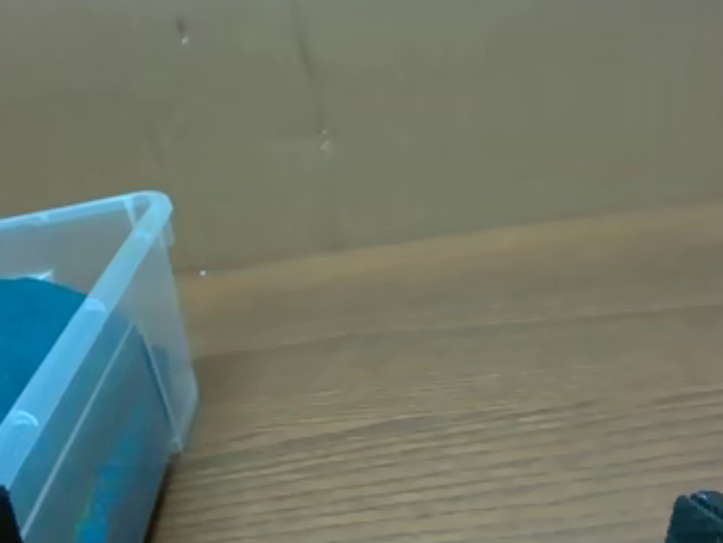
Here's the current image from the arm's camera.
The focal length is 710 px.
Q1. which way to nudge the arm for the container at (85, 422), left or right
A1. It's left for the container at (85, 422).

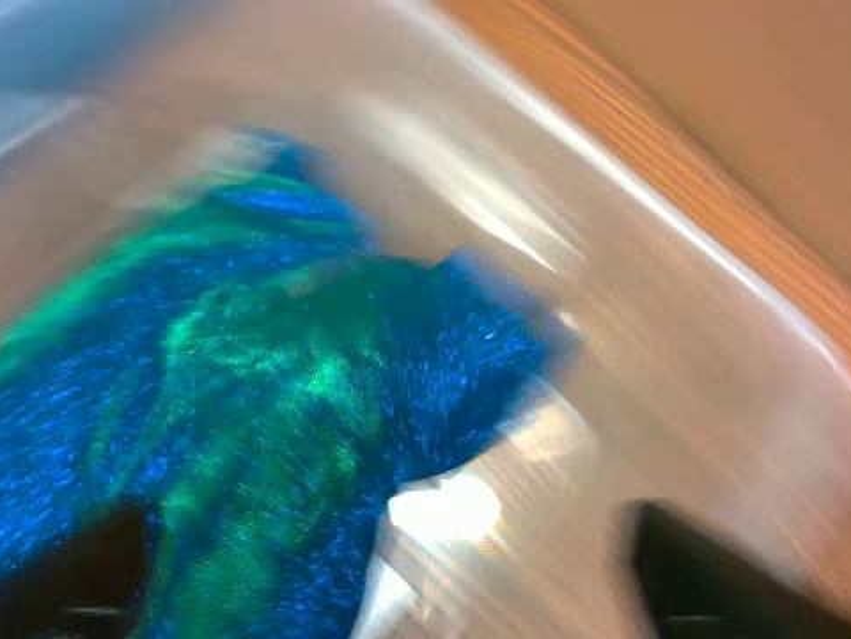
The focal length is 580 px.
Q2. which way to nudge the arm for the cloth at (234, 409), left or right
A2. It's left for the cloth at (234, 409).

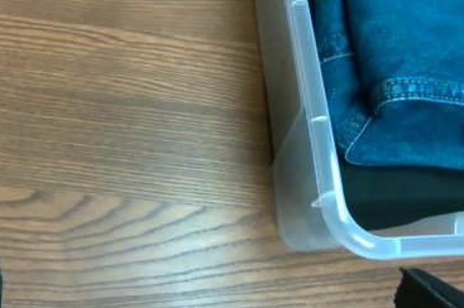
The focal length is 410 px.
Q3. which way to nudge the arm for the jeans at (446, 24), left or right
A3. It's right for the jeans at (446, 24).

